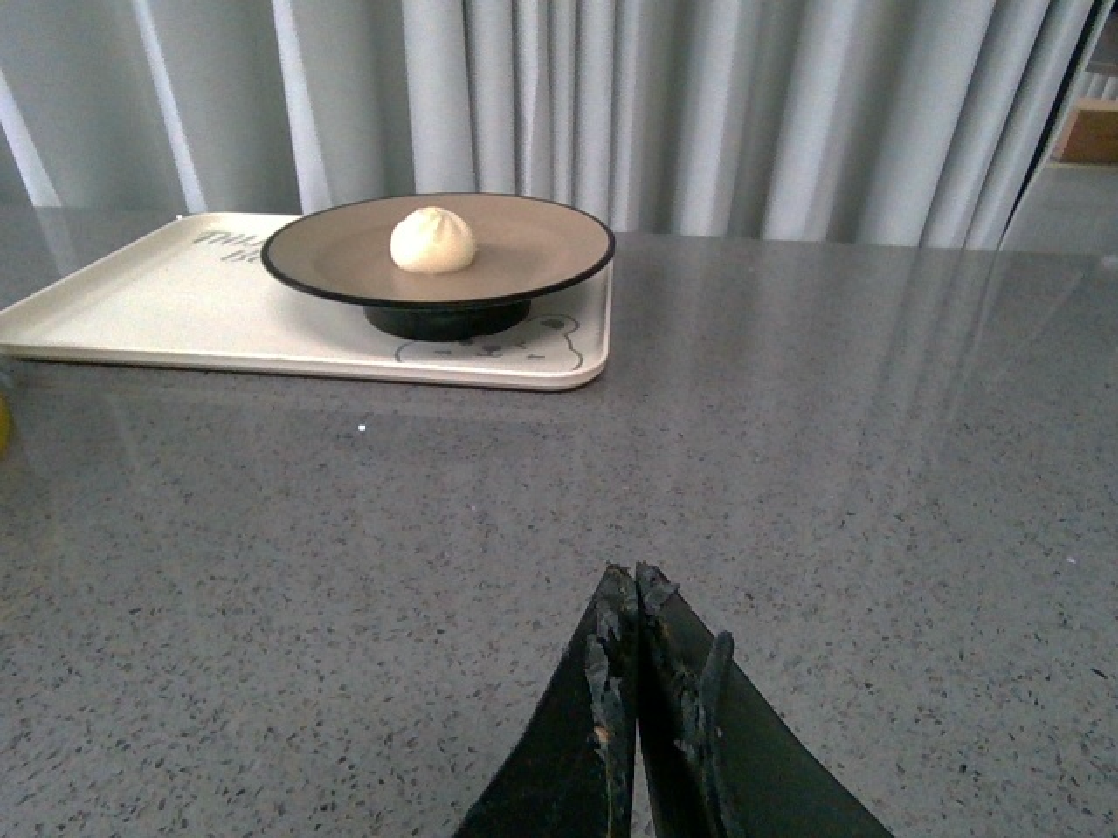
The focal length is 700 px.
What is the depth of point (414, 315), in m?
0.438
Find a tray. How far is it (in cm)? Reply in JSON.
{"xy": [184, 297], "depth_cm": 50.2}
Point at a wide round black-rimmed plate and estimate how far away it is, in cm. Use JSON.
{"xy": [537, 245], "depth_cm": 50.5}
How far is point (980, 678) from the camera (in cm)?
23.5
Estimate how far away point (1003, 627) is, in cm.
25.4
